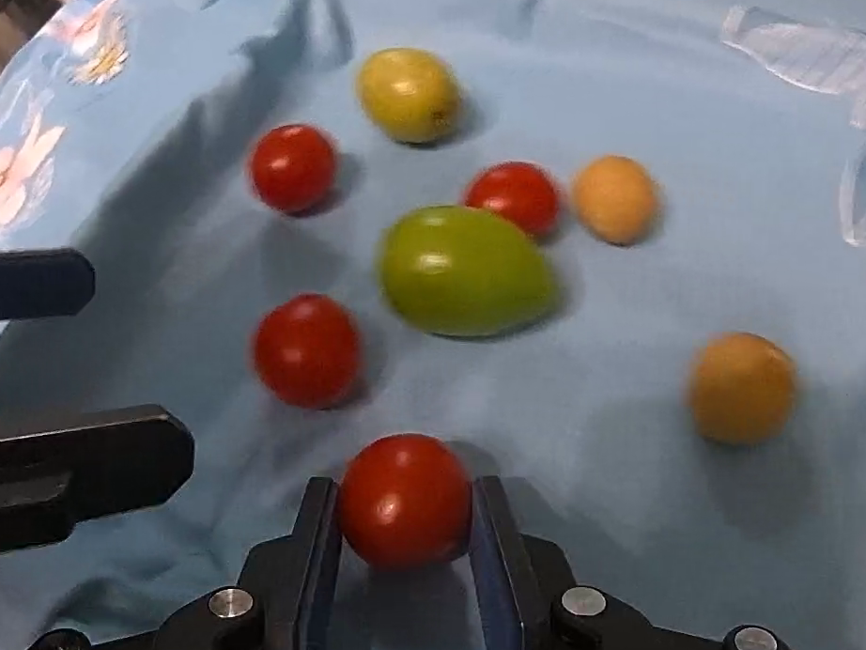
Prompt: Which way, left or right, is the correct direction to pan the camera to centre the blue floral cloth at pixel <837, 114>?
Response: right

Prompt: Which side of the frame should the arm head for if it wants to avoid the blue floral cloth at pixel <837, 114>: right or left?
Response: left

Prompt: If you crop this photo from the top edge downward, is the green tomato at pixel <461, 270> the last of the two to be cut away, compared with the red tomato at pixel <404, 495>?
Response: no

